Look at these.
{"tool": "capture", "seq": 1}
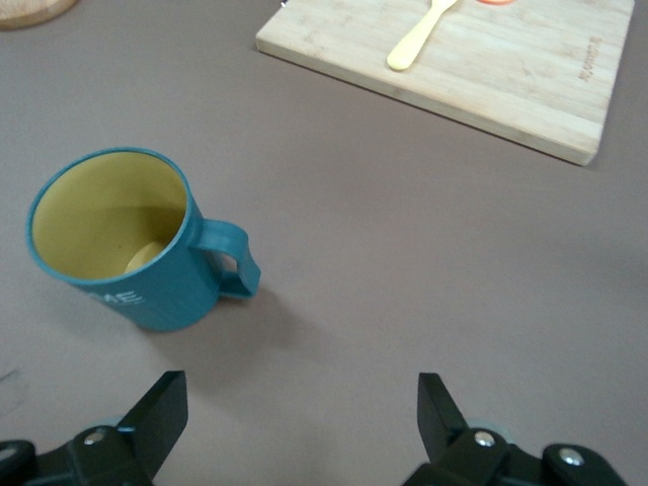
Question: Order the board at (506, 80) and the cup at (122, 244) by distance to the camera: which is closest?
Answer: The cup

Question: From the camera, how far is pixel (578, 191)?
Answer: 32 centimeters

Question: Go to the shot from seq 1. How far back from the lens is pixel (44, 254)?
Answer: 20 centimeters

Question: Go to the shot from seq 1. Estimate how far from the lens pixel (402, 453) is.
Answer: 23 centimeters

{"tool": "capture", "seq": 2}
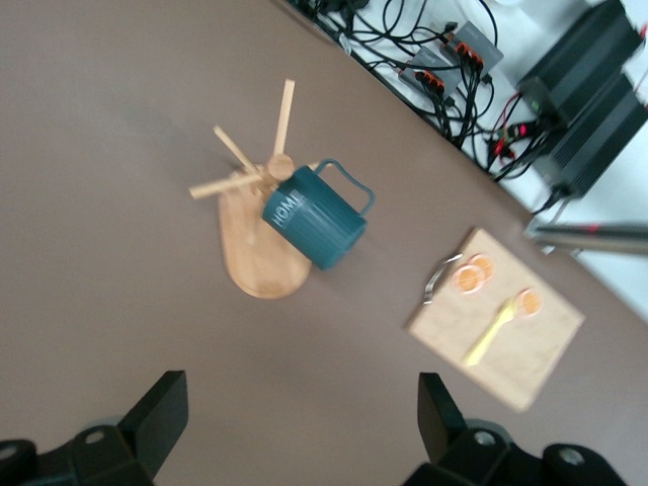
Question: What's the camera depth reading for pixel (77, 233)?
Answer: 59 centimeters

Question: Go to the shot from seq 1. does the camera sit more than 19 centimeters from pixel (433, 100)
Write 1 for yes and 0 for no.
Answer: 1

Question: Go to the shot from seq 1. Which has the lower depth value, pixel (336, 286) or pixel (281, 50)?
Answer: Pixel (336, 286)

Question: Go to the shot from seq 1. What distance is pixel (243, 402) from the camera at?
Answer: 25 centimeters

